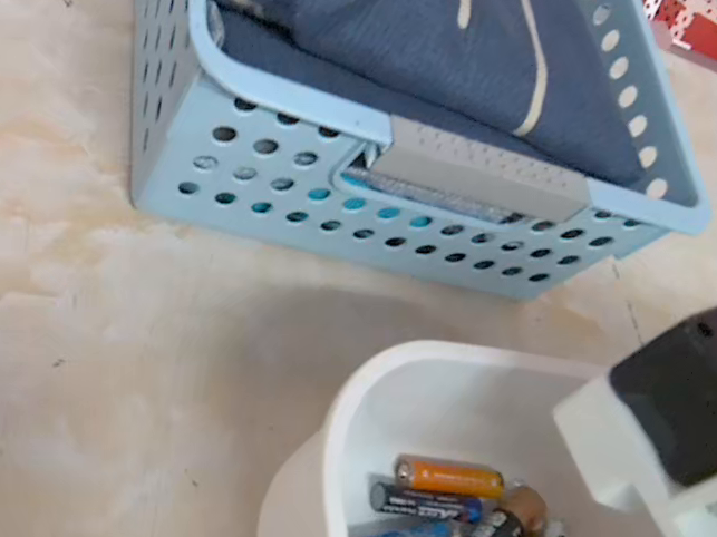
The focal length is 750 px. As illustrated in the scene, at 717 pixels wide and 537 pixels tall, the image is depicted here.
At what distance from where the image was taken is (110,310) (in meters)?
0.250

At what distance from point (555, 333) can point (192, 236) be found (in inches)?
7.21

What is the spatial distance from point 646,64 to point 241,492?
0.239 m

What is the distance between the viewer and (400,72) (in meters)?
0.259

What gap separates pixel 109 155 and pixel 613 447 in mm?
193

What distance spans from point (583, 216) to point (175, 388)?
15.3cm

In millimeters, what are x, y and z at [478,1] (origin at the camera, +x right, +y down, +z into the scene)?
(35, -81, 275)

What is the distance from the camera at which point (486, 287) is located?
1.161ft

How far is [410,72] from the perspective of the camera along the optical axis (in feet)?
0.853

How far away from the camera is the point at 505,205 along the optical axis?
0.274m

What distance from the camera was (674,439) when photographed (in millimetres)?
194

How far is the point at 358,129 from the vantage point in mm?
232

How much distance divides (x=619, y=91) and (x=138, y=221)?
213mm

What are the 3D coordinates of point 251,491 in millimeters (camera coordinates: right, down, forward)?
(-37, 71, 249)

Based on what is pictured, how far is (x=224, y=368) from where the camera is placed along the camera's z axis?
0.266 m

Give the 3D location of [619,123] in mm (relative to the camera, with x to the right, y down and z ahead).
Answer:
(92, -49, 320)

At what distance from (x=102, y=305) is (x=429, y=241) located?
131mm

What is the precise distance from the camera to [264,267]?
298mm
